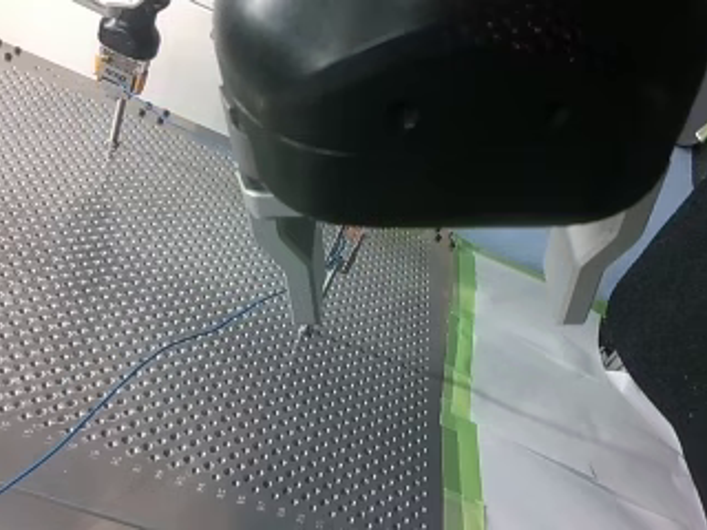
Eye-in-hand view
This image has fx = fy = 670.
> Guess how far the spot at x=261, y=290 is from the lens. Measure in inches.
That's 34.8 inches.
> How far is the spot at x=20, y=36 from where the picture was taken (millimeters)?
Around 1135 millimeters.
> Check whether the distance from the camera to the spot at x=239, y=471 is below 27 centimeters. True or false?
False.
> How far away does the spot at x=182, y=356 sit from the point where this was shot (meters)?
I'd say 0.746 meters.
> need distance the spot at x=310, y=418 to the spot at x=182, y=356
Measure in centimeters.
About 15.7 centimeters apart.
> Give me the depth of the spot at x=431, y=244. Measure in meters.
1.151 meters from the camera.
